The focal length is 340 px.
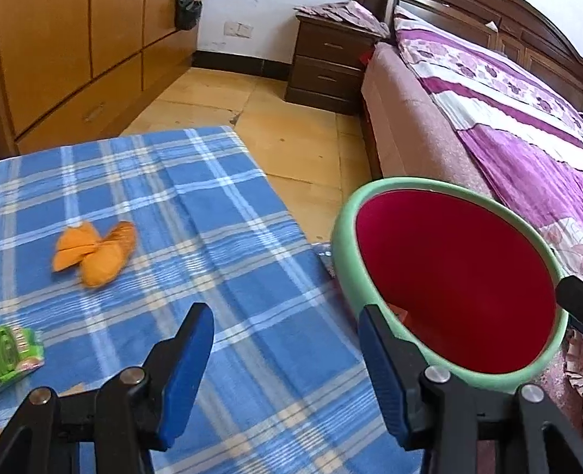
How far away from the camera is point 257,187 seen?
0.329 meters

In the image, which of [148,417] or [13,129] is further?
[13,129]

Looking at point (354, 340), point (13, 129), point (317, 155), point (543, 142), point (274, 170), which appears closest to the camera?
point (354, 340)

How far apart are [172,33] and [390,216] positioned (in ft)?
5.354

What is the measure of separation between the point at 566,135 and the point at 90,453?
6.153 feet

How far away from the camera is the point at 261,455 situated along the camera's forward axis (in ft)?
0.533

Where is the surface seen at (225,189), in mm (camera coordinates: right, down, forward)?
(-64, -46, 318)

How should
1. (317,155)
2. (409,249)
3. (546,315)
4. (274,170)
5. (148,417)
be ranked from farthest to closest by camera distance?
(317,155) → (274,170) → (409,249) → (546,315) → (148,417)

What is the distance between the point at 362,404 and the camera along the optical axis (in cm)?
19.5

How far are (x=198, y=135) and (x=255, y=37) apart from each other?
183.6 cm

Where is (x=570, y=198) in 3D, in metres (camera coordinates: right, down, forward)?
(0.665, -0.085, 0.589)

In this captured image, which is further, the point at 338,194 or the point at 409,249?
the point at 338,194

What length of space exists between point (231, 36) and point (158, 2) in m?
0.759

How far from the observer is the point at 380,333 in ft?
0.321

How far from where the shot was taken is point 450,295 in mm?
408

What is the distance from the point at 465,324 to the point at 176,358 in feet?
1.349

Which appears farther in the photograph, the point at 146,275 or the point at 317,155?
the point at 317,155

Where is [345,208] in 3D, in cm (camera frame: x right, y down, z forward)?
(4.6, -2.4, 28.4)

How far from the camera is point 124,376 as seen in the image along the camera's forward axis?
0.073 meters

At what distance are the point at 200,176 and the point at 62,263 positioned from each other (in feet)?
0.540

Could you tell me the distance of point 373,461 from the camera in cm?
16.8

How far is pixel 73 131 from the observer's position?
0.887 meters

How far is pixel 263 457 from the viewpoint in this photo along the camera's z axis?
162 mm
